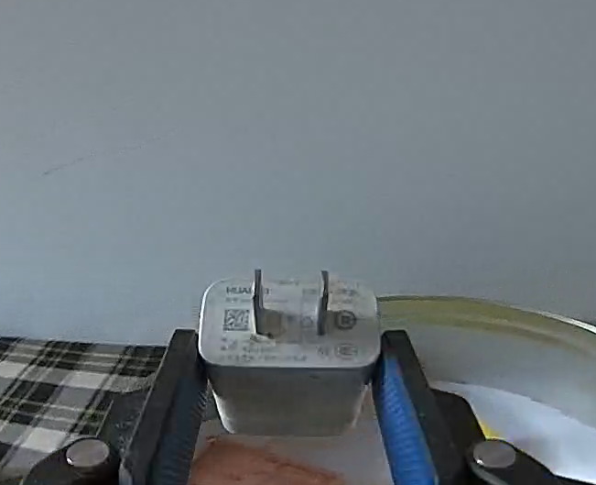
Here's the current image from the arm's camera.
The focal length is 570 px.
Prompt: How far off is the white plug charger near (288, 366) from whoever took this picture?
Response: 10.8 cm

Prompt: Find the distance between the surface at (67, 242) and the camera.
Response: 40.3 cm

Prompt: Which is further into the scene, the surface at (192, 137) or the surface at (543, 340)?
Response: the surface at (192, 137)

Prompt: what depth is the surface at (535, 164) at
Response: 36.1 cm

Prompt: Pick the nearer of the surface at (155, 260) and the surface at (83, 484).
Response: the surface at (83, 484)

